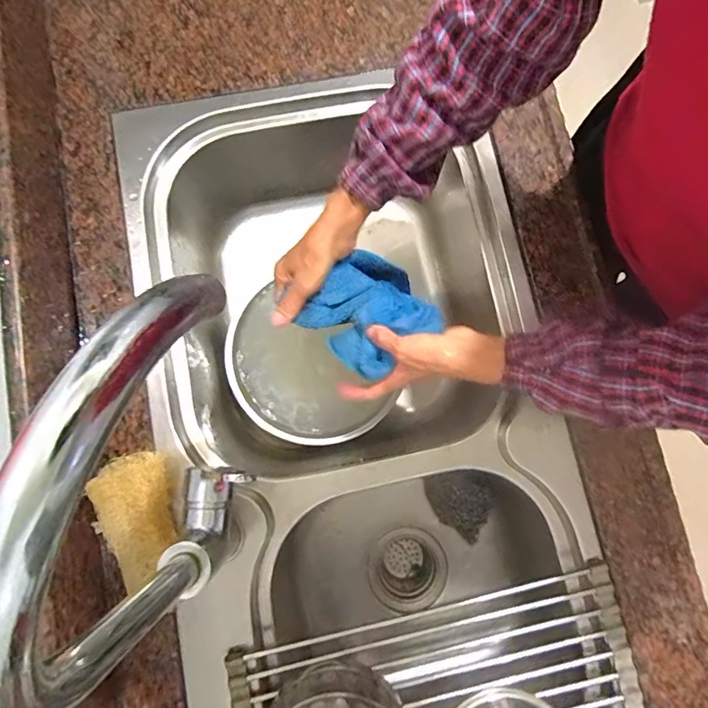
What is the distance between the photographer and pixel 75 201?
0.504 meters

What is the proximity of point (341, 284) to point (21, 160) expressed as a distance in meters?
0.327

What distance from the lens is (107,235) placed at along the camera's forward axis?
504mm

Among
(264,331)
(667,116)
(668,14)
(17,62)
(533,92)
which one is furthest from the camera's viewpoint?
(264,331)

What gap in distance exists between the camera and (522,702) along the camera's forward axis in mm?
448

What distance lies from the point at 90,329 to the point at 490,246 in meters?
0.447

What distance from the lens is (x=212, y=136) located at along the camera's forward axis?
0.536m

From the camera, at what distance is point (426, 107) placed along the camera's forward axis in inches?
14.05

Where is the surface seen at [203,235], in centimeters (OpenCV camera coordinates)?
(-20.3, -16.3, 62.9)

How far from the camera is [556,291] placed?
1.661 ft

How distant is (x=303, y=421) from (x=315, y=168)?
0.362 m

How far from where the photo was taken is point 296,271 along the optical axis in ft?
1.483

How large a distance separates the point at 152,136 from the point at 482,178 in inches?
14.86

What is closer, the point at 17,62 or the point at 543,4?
the point at 543,4

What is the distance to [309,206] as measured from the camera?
71.7cm

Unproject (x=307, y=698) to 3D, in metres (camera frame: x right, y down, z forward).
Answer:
(-0.039, 0.292, 0.427)

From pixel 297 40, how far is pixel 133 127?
0.699 feet

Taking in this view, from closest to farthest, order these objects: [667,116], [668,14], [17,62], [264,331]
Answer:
[668,14], [667,116], [17,62], [264,331]

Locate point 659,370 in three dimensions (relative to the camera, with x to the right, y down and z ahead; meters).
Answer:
(0.216, 0.010, 0.327)

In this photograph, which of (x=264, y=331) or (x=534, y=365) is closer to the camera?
(x=534, y=365)

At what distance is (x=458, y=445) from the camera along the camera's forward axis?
0.515 m

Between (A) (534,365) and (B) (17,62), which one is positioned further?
(B) (17,62)

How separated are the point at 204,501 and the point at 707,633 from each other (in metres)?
0.495
